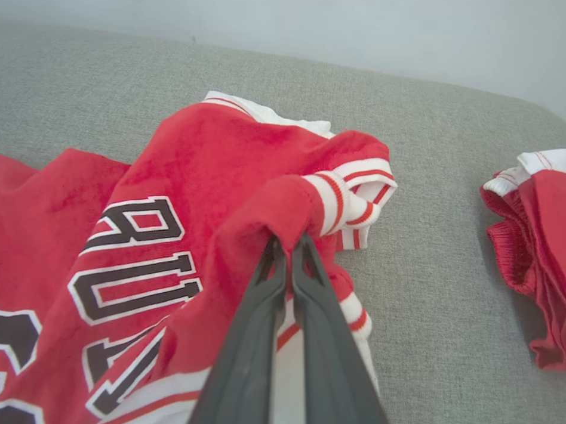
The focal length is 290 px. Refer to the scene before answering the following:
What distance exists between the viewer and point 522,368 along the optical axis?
0.551 ft

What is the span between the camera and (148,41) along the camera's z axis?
31.6cm

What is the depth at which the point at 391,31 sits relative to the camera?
16.99 inches

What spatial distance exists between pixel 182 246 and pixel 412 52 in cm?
46.9

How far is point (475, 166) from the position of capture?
0.25 m

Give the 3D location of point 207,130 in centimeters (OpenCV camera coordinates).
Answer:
(-4.3, -4.7, 17.3)

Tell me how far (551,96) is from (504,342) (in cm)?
51.9

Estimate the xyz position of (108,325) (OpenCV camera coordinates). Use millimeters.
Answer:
(-79, 51, 129)

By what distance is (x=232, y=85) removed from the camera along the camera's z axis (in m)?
0.28

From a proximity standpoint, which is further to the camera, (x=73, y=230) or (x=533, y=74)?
(x=533, y=74)

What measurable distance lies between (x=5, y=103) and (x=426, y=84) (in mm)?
401

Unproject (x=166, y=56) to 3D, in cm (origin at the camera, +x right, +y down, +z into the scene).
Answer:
(-11.4, -15.2, 29.9)

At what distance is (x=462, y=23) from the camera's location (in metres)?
0.41

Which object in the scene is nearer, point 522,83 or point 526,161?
point 526,161

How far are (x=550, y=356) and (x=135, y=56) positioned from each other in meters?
0.41

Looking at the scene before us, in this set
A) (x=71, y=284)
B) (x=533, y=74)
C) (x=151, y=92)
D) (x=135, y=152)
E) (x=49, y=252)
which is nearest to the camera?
(x=71, y=284)

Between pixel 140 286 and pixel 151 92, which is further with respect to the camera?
pixel 151 92

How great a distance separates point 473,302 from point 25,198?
0.911 feet

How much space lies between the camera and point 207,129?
0.567 feet

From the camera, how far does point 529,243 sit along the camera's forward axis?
17.7cm

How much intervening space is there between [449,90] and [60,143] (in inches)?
15.02

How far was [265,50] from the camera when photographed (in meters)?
0.48

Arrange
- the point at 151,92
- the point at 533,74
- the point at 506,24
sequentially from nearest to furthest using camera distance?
the point at 151,92 → the point at 506,24 → the point at 533,74
